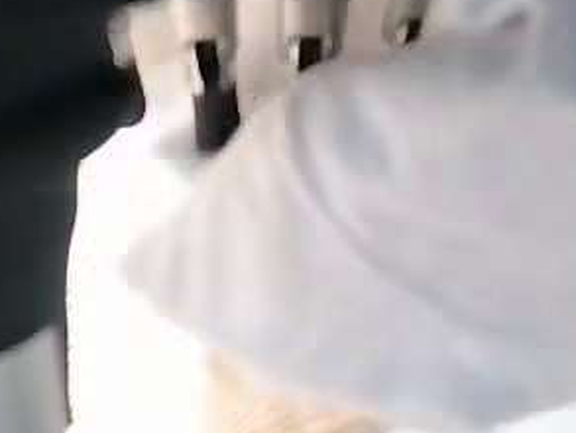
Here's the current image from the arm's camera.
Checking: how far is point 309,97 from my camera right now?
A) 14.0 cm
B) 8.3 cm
A)
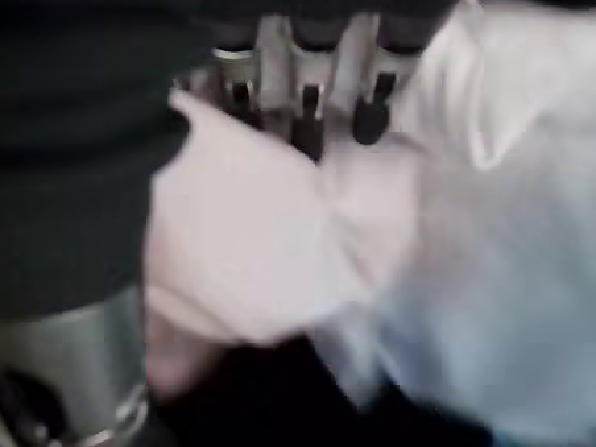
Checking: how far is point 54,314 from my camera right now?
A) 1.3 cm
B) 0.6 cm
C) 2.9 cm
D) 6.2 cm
D)
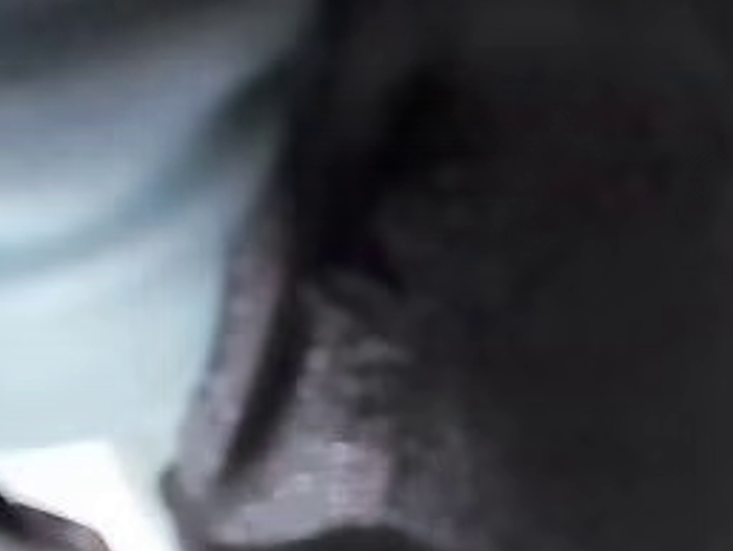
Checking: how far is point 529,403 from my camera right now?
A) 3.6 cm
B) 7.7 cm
B)
